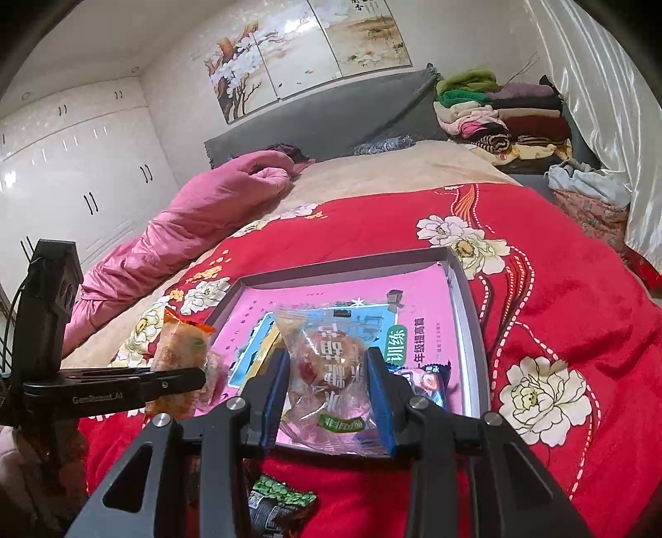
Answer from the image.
Is pixel (267, 490) or pixel (204, 109) the nearer one? -> pixel (267, 490)
Is pixel (199, 133) or pixel (346, 268) the nearer one? -> pixel (346, 268)
Is pixel (356, 194) or pixel (260, 77) the nearer one? -> pixel (356, 194)
If I'm looking through this camera, how far away is pixel (452, 153), in centimetres? -> 92.5 centimetres
Work out how far pixel (452, 153) is from pixel (356, 194). I need it in centimetres. -> 62.1 centimetres
